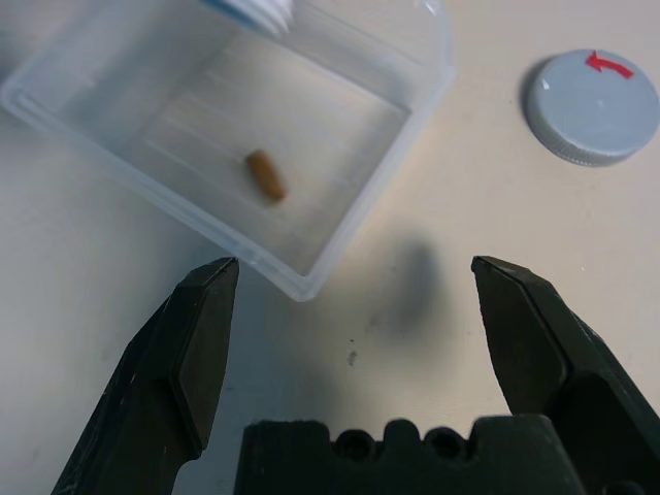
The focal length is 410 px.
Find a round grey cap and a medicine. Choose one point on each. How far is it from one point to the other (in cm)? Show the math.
Round grey cap: at (590, 107), depth: about 17.1 cm
Medicine: at (266, 176), depth: about 16.3 cm
Offset across the image: about 13.9 cm
Depth offset = 17.1 - 16.3 = 0.8 cm
Total distance = sqrt(offset across the image^2 + depth offset^2) = sqrt(13.9^2 + 0.8^2) = 13.9 cm
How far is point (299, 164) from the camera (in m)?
0.169
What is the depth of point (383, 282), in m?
0.157
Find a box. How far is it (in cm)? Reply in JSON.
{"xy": [341, 155], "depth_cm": 17.0}
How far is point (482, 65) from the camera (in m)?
0.185
